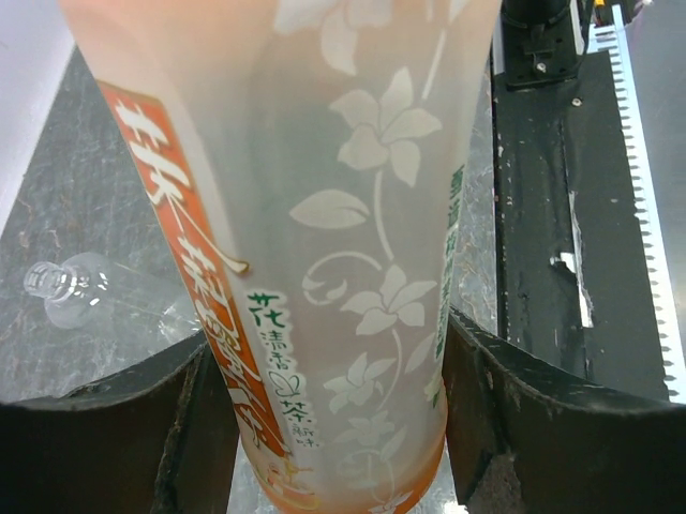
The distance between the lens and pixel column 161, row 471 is 7 cm.
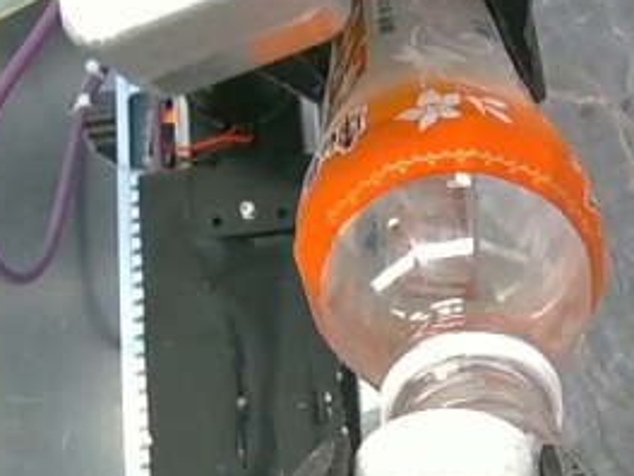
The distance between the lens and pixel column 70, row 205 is 62 cm.
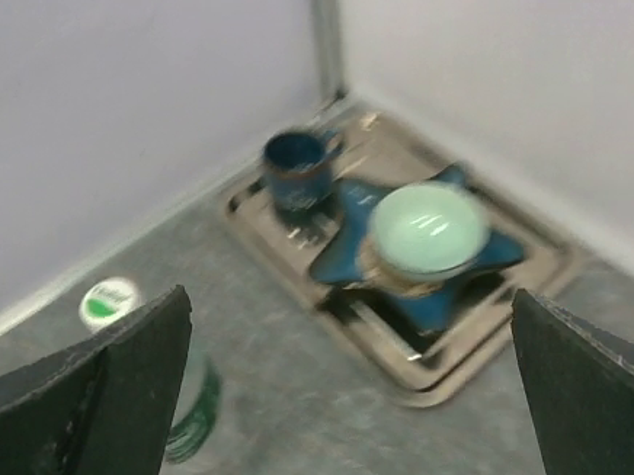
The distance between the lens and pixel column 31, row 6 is 52 cm.
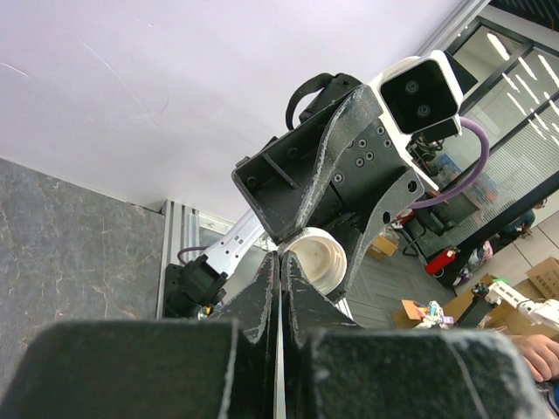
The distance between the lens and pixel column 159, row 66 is 66 cm.
